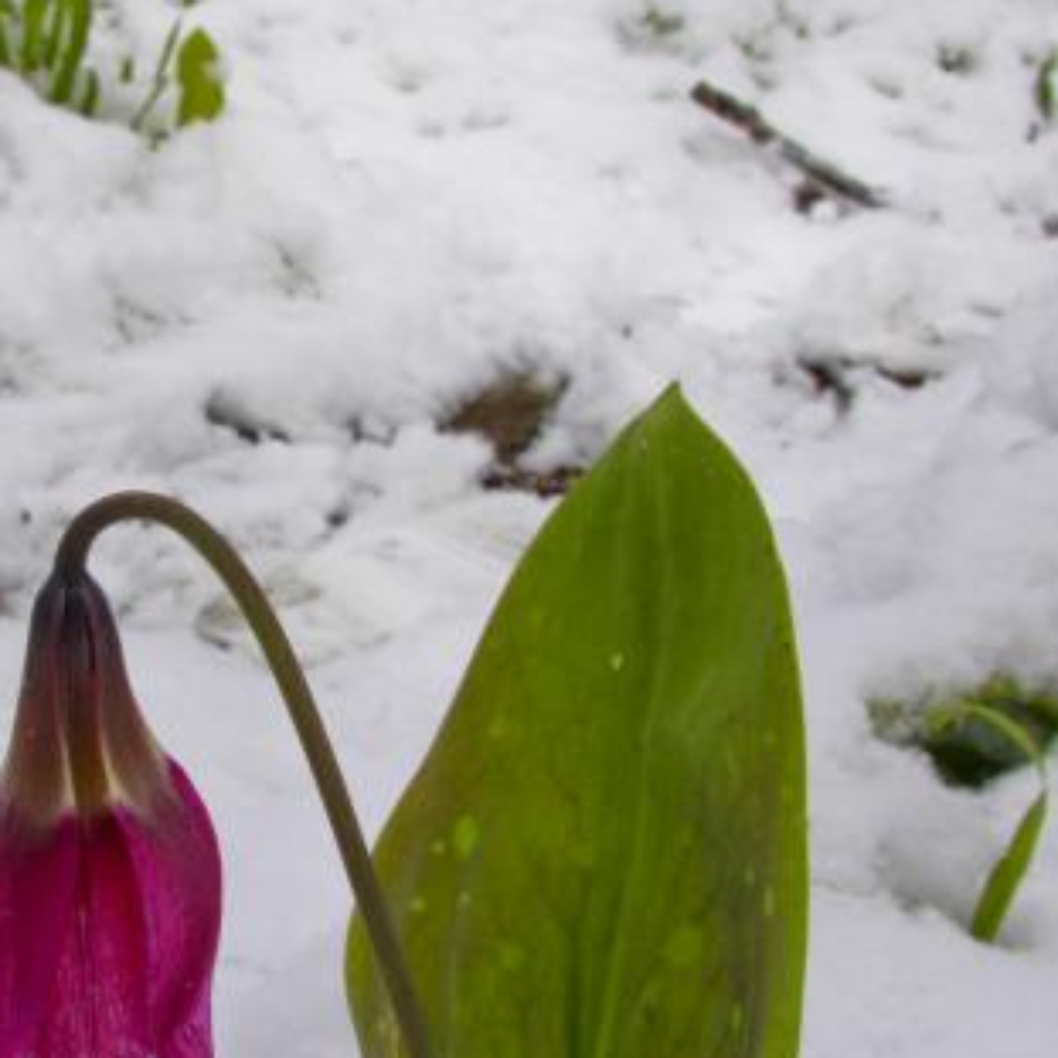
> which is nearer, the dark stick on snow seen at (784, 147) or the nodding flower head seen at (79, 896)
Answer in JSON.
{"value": "nodding flower head"}
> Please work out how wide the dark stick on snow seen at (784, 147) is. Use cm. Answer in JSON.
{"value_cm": 0.6}
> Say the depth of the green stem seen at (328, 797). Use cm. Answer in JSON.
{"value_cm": 21.1}
